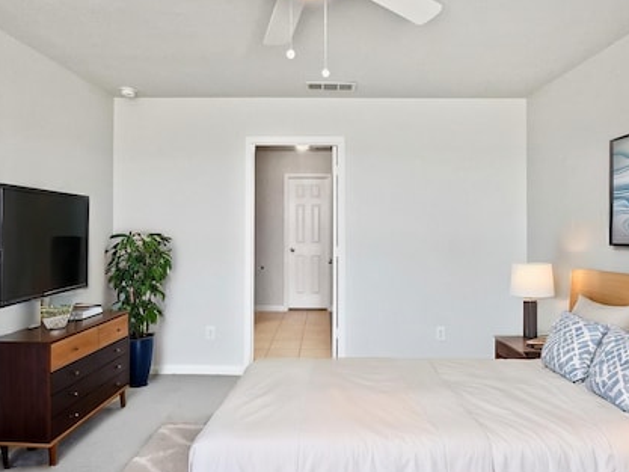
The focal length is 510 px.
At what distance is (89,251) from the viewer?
431cm

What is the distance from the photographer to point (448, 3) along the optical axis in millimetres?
2625

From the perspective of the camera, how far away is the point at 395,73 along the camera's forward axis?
387 centimetres

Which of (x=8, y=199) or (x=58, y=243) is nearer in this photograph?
(x=8, y=199)

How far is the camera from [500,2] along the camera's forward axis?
8.51 feet

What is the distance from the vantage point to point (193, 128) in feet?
15.6

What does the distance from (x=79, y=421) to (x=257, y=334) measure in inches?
132

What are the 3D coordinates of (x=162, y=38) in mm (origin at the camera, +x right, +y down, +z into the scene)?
(-962, -1253, 3198)

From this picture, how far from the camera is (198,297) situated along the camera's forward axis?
4829mm

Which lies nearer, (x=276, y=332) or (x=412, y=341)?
(x=412, y=341)

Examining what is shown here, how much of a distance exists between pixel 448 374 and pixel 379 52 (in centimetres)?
211

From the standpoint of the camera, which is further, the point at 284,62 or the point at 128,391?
the point at 128,391

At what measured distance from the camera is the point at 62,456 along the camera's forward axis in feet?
10.4

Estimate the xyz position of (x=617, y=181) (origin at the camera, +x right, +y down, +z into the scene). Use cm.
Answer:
(188, -34, 310)

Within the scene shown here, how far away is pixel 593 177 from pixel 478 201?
1307 millimetres

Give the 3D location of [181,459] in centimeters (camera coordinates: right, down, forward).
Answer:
(-76, 128, 307)

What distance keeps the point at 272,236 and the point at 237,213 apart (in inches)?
133

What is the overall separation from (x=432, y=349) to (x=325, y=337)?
181 cm

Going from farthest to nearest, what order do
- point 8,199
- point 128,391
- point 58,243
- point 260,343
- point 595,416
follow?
point 260,343 > point 128,391 > point 58,243 > point 8,199 > point 595,416

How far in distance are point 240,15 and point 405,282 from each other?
282 cm

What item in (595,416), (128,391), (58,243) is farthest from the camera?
(128,391)

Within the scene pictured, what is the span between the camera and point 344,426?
213cm

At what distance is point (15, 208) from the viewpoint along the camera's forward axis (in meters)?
3.04
